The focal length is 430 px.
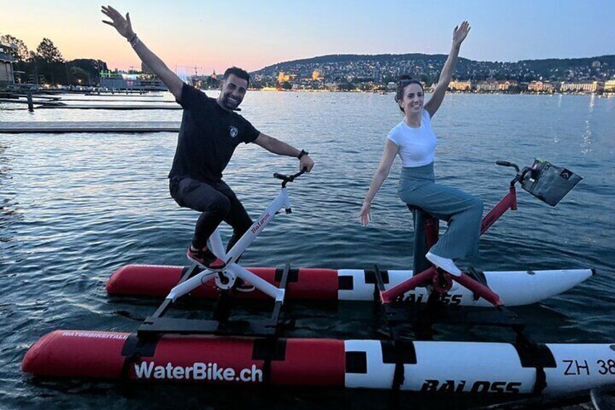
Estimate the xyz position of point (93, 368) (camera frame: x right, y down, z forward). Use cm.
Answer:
(-222, 170, 450)

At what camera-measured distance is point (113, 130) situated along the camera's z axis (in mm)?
28984

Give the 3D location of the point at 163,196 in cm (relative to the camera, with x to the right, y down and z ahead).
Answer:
(-441, -27, 1324)

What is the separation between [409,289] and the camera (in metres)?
5.26

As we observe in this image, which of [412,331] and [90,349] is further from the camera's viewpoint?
[412,331]

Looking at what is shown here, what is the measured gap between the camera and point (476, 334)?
5.81 m

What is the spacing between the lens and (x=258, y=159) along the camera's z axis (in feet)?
71.7

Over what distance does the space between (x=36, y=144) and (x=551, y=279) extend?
82.6 feet

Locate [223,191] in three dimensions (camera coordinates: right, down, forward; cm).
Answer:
(-100, -16, 509)

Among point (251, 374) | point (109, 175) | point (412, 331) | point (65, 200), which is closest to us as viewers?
point (251, 374)

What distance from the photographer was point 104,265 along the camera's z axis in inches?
302

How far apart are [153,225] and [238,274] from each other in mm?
5415

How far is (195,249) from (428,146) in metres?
2.88

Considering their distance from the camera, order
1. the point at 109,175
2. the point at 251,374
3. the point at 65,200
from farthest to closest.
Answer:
the point at 109,175, the point at 65,200, the point at 251,374

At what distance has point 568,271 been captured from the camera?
6266mm

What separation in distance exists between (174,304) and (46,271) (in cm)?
267

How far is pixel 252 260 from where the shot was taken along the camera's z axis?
8.34 m

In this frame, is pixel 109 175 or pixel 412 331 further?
pixel 109 175

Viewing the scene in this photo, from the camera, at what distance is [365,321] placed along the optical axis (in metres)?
5.95

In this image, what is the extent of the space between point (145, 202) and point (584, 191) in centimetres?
1484

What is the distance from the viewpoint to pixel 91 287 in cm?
682

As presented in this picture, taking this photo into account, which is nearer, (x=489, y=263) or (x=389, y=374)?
(x=389, y=374)

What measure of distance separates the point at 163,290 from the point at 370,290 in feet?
9.97
